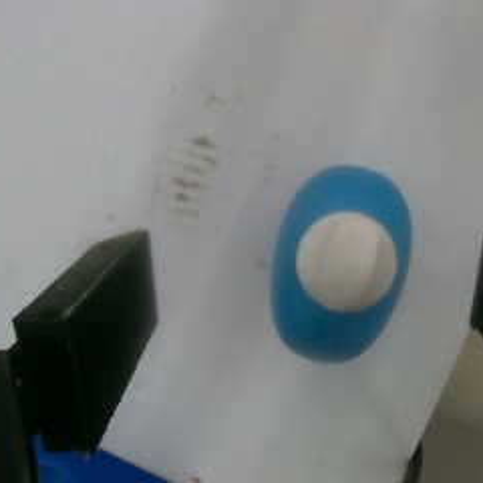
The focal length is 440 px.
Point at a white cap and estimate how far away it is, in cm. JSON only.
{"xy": [345, 262], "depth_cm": 13.6}
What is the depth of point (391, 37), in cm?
31.5
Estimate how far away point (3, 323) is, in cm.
36.3
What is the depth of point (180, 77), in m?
0.333
